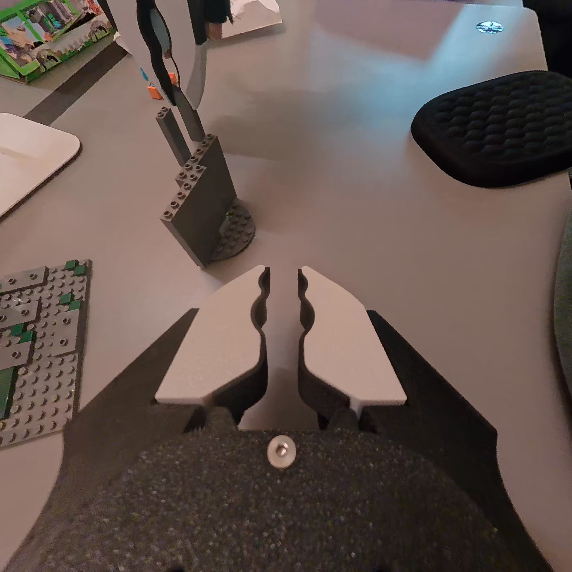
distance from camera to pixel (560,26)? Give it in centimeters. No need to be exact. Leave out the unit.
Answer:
57
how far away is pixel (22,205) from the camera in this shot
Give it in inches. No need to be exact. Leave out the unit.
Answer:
9
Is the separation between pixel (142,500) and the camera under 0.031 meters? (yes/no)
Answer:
no
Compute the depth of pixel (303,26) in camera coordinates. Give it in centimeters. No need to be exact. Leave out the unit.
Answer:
37
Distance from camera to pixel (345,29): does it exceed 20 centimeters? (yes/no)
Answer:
yes
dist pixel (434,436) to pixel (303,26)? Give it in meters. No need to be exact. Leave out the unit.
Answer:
0.54
